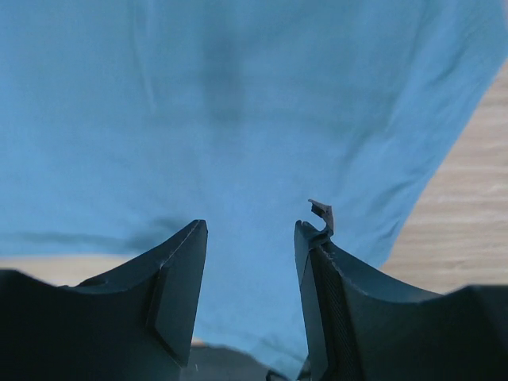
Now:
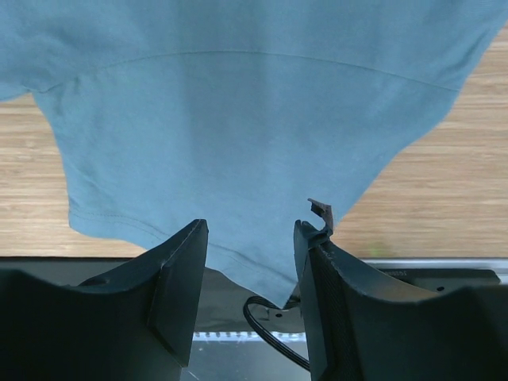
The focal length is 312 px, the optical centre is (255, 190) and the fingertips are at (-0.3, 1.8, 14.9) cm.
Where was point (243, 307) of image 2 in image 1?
[266, 376]
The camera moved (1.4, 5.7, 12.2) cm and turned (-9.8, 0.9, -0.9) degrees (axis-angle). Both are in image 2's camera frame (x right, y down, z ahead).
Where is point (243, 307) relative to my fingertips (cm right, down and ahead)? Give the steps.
Match in image 1: (266, 376)
Lens distortion: too large to triangulate
Depth ≈ 27.2 cm
Right of the camera = (x − centre x) × depth / focal length = (243 − 255) × 27.2 / 312 = -1.0 cm
Down from the camera = (y − centre y) × depth / focal length = (307 − 190) × 27.2 / 312 = 10.2 cm
Offset = (right, down, depth) − fingertips = (-1.0, 10.2, 27.2) − (-0.3, 1.8, 14.9) = (-0.7, 8.4, 12.3) cm
Between the fingers? no
